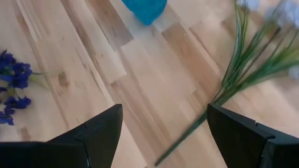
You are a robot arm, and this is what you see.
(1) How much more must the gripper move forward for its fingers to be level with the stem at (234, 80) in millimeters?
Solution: 126 millimeters
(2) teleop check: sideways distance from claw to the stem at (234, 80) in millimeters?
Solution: 115 millimeters right
